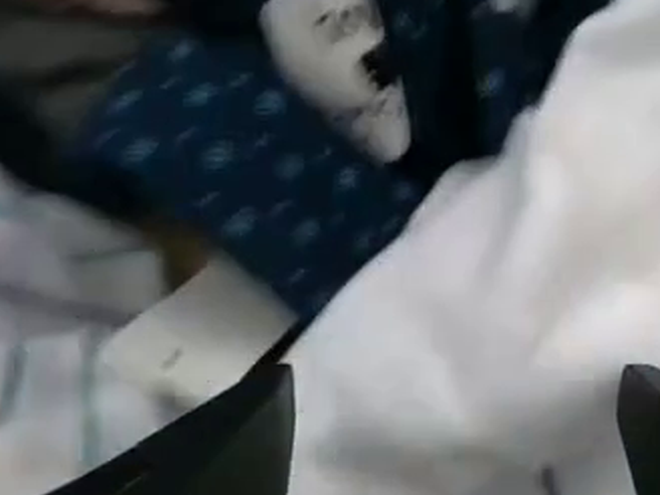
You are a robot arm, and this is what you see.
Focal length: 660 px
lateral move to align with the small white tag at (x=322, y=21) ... left 3.0 centimetres
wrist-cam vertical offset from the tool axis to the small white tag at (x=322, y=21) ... up 6.2 centimetres
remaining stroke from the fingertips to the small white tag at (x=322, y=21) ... 7.0 centimetres
